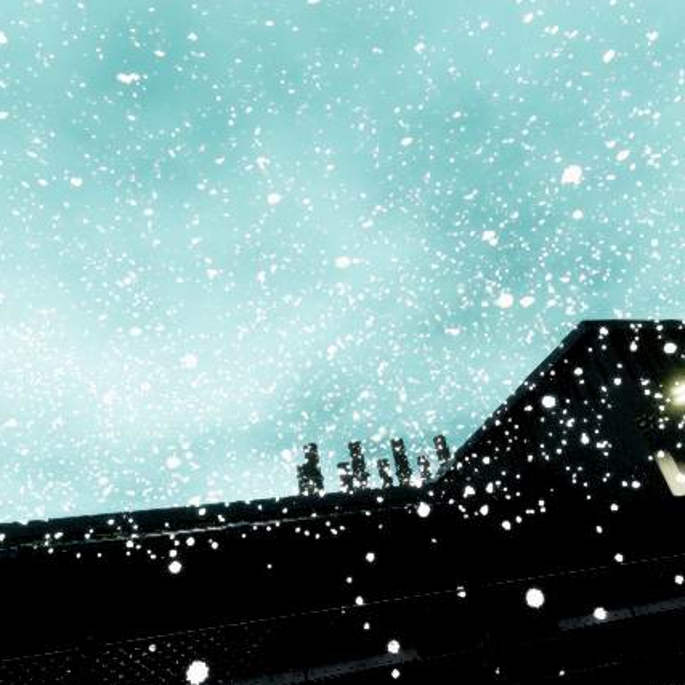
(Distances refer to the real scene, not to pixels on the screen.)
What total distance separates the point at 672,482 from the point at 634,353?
778 cm

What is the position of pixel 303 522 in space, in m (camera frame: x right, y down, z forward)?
(-2.05, 9.89, 27.45)

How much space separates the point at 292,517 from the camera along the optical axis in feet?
93.8

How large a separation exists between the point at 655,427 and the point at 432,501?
12988 mm

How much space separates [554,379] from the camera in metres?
31.6

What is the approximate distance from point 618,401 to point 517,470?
11233 mm

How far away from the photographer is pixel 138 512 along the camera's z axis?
87.4 ft

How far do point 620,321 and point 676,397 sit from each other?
6.15 meters

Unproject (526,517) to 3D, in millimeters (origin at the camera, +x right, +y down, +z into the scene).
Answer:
(4603, 4423, 12505)

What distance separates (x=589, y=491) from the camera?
28.6 m

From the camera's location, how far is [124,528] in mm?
26482

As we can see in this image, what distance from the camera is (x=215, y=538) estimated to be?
2610 cm

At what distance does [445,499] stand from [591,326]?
1334 cm

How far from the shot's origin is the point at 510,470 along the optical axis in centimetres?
3609

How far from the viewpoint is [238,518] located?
2808 centimetres

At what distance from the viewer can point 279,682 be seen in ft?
30.9

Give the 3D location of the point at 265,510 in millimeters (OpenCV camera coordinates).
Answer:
(-4202, 9447, 28016)
